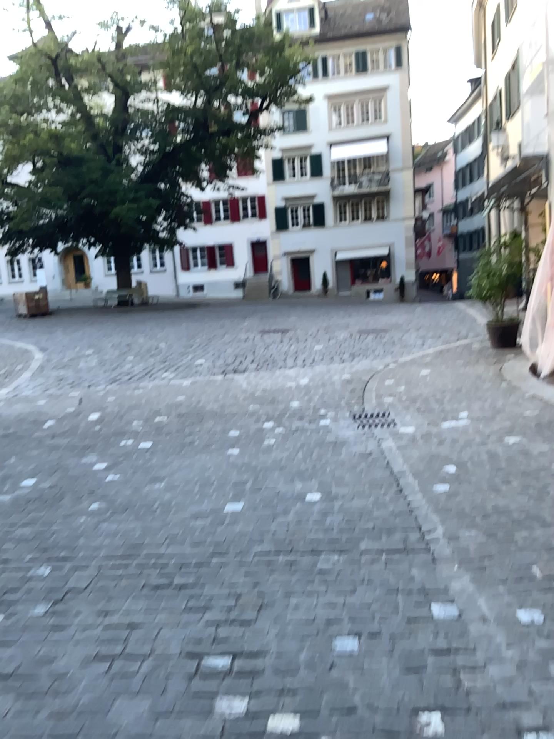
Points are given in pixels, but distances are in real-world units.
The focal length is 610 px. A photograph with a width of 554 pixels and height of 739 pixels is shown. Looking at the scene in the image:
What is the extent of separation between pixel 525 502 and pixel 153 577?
197 cm

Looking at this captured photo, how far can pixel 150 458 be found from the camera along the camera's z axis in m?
4.61

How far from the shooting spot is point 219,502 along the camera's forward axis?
3.68 m

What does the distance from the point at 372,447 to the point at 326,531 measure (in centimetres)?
154

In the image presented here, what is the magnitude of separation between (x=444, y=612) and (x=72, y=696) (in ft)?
4.51

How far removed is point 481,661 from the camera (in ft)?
6.79

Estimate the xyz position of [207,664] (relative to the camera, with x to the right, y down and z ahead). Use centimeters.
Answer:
(-24, 105, 213)

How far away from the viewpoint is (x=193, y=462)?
14.8 ft

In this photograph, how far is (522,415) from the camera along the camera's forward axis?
189 inches

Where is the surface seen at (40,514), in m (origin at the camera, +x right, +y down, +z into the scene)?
(-1.38, 0.89, 3.60)

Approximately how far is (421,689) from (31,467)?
3.38 meters

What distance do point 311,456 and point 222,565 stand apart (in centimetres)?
177

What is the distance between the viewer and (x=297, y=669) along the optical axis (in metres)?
2.07

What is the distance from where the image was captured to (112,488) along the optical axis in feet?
13.1

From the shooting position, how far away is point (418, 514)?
334 cm

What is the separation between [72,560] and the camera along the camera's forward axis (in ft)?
9.82

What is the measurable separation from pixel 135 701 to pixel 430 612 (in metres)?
1.14

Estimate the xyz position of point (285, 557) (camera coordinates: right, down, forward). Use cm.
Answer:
(5, 93, 292)
